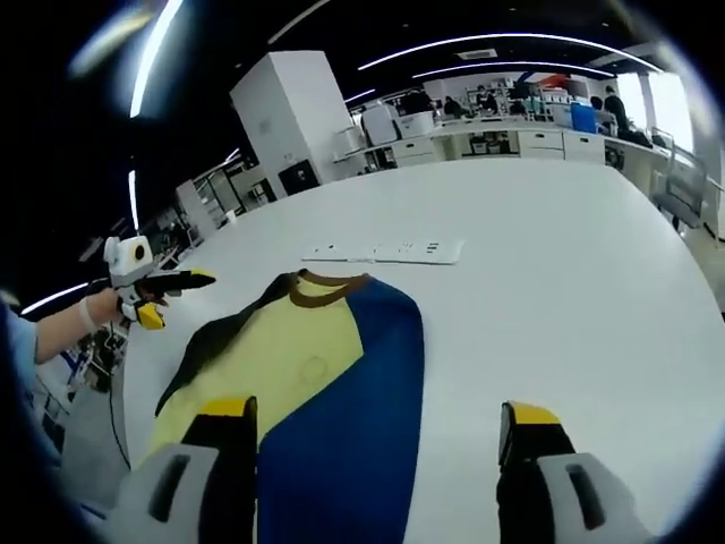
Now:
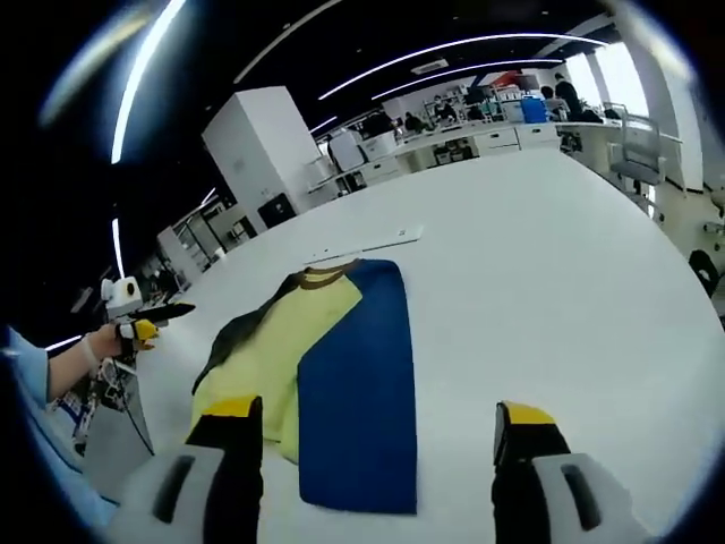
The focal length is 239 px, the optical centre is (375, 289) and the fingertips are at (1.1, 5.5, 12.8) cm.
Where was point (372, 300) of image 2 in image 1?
[376, 349]
